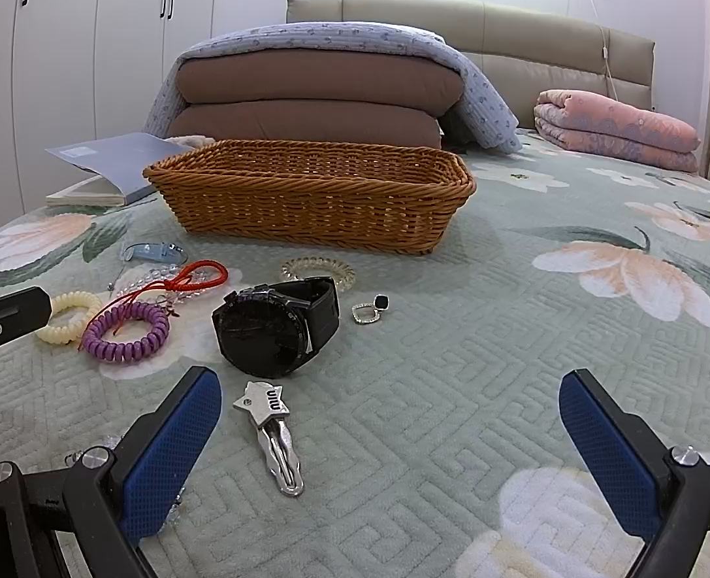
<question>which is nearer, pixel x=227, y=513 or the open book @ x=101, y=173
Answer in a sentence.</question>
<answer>Depth-wise, of pixel x=227, y=513 and the open book @ x=101, y=173, the nearer is pixel x=227, y=513.</answer>
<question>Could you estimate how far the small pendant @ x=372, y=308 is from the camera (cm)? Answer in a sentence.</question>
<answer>Measured from the camera, the small pendant @ x=372, y=308 is 25 centimeters away.</answer>
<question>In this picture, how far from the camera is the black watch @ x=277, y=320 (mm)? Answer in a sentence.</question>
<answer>In camera coordinates, the black watch @ x=277, y=320 has a depth of 186 millimeters.</answer>
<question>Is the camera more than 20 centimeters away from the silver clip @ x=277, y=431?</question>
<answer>nope</answer>
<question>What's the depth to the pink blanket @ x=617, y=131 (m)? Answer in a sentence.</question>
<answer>Seen from the camera, the pink blanket @ x=617, y=131 lies at a depth of 1.10 meters.</answer>
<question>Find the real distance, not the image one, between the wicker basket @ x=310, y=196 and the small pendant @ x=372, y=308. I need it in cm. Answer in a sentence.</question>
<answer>Taking depth into account, the wicker basket @ x=310, y=196 and the small pendant @ x=372, y=308 are 10 centimeters apart.</answer>
